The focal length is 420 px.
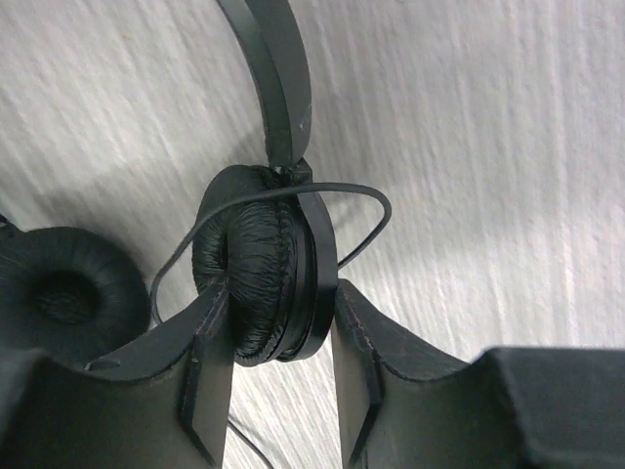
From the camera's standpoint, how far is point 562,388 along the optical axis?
0.033 meters

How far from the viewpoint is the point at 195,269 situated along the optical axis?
150mm

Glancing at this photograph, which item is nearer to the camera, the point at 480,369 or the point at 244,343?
the point at 480,369

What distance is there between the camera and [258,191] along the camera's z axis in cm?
12.8

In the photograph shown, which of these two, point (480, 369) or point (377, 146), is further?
point (377, 146)

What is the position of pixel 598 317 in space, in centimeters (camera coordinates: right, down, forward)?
(13.2, 3.8, 20.0)

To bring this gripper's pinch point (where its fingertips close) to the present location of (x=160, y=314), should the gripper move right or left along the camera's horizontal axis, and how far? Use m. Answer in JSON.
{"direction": "left", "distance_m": 0.064}

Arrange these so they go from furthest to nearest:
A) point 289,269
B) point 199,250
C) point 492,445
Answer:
1. point 199,250
2. point 289,269
3. point 492,445

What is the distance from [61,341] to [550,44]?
211 millimetres

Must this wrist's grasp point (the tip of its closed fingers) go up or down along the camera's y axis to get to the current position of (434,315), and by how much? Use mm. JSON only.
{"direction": "down", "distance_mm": 19}

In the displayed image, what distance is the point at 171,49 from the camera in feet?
0.514

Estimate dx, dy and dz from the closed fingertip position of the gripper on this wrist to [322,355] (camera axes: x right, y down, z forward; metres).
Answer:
(0.016, 0.042, 0.063)

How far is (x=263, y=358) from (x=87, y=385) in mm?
95

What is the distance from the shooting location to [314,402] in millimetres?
225

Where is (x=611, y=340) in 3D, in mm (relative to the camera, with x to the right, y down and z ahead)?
(141, 50, 205)

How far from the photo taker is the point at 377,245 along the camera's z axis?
0.188m

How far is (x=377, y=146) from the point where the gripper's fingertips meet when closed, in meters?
0.069

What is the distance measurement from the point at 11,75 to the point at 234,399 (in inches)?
7.21

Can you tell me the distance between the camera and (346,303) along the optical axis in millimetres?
117

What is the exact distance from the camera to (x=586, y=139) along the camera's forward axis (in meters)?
0.168

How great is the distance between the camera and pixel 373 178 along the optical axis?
176mm

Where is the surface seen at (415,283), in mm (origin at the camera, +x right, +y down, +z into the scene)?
(47, 23, 195)

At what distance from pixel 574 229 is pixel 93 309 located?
0.204 meters

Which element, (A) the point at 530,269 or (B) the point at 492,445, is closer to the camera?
(B) the point at 492,445

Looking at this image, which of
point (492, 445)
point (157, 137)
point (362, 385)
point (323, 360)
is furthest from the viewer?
point (323, 360)

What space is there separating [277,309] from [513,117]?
11.7 cm

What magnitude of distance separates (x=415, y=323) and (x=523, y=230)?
0.064 m
